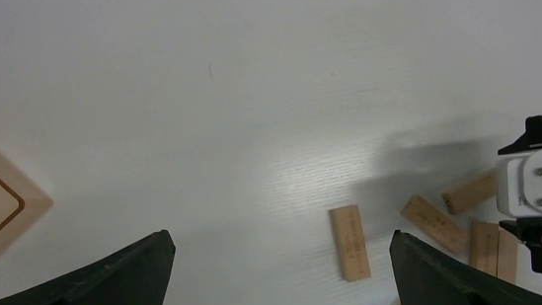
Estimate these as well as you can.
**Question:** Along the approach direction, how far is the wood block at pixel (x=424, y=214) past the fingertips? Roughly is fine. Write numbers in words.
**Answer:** one hundred fifty-nine millimetres

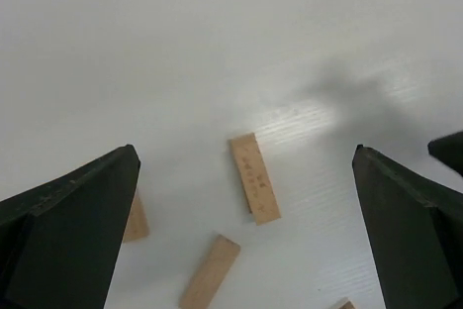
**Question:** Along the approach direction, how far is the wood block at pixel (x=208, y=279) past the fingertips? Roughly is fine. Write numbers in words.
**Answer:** twenty-eight millimetres

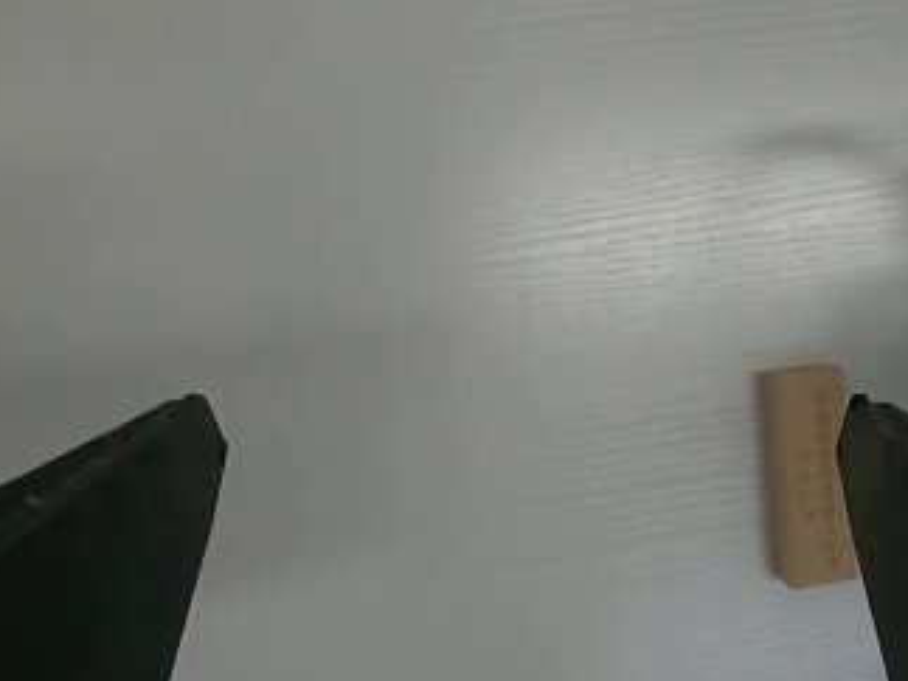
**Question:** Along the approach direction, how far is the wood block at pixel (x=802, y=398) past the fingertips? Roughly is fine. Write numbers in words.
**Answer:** one hundred thirty-one millimetres

